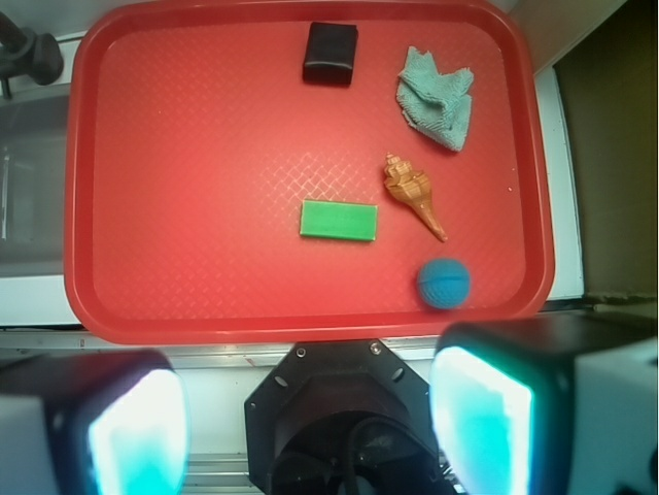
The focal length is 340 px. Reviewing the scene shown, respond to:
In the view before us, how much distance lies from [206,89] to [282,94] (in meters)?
0.068

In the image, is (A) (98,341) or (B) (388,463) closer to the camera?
(B) (388,463)

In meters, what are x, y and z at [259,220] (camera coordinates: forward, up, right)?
(0.291, 0.028, -0.045)

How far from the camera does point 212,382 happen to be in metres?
0.284

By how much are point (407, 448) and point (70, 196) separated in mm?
319

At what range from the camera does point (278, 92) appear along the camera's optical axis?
0.978 feet

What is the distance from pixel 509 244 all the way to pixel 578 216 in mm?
80

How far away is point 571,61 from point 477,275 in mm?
226

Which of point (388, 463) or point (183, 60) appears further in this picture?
point (183, 60)

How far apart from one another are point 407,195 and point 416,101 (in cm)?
9.0

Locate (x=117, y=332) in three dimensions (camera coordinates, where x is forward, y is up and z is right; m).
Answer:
(0.273, -0.066, -0.161)

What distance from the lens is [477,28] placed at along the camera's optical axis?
0.307 metres

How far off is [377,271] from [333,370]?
89 mm

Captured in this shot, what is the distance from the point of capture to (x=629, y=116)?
245 millimetres

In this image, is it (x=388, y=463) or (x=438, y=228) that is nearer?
(x=388, y=463)

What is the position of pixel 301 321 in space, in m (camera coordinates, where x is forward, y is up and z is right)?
(0.282, -0.057, -0.010)

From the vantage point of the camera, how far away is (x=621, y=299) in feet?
0.880

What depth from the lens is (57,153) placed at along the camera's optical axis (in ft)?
0.968

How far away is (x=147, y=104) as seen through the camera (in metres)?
0.295

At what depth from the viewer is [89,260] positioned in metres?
0.283

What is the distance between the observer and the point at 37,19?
28.7 cm
